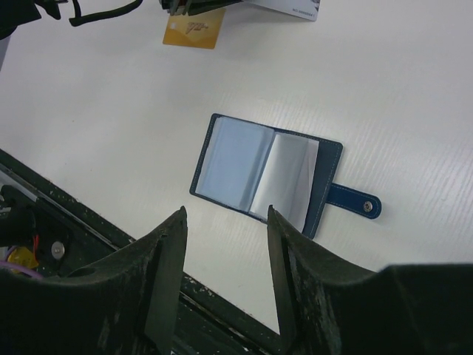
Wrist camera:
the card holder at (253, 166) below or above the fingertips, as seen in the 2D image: above
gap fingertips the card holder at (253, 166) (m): 0.180
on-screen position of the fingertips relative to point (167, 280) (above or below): above
